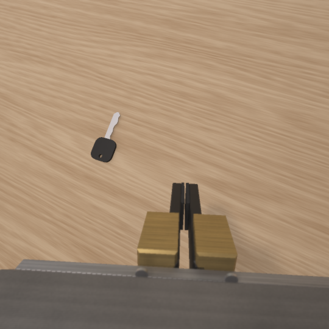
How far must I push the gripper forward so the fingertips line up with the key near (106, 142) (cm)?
8.4 cm.
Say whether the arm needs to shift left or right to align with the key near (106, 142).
Should be left.
